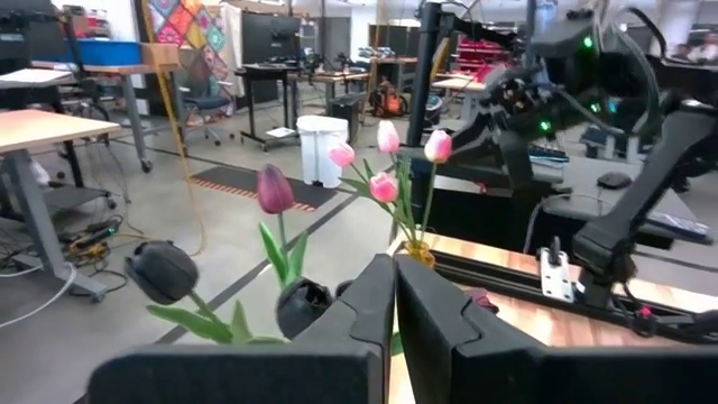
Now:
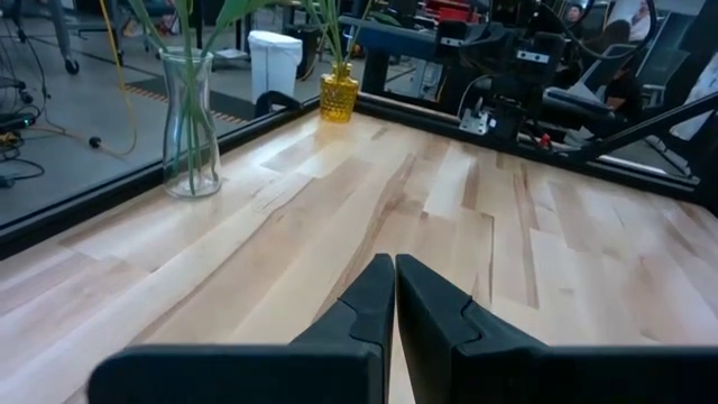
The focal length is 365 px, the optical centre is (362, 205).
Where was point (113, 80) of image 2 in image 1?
[181, 174]
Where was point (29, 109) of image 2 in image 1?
[114, 218]
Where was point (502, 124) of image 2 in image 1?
[590, 291]
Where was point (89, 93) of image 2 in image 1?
[161, 191]
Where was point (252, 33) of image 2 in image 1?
[300, 118]
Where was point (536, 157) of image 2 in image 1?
[637, 327]
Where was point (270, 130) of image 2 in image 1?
hidden
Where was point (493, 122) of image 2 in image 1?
[580, 286]
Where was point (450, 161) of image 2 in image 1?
hidden
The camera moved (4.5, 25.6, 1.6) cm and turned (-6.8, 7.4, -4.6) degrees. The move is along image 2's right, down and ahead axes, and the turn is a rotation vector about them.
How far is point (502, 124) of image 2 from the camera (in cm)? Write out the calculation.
Match in image 1: (590, 291)
Lens distortion: small
Without the rotation = (590, 291) rotated by (6.8, -7.4, 4.6) degrees = (520, 257)
Disparity in y = 257 - 124 = 133 px
Pixels from centre = 257 - 205 = 52 px
Depth = (focal length · move down - pixels from centre · move ahead) / disparity = (365 · 25.6 - 52 · 1.6) / 133 = (9344 - 83.2) / 133 = 9260.8 / 133 = 69.6 cm
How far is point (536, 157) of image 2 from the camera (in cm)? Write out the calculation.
Match in image 1: (637, 327)
Lens distortion: small
Without the rotation = (637, 327) rotated by (6.8, -7.4, 4.6) degrees = (554, 290)
Disparity in y = 290 - 157 = 133 px
Pixels from centre = 290 - 205 = 85 px
Depth = (focal length · move down - pixels from centre · move ahead) / disparity = (365 · 25.6 - 85 · 1.6) / 133 = (9344 - 136) / 133 = 9208 / 133 = 69.2 cm
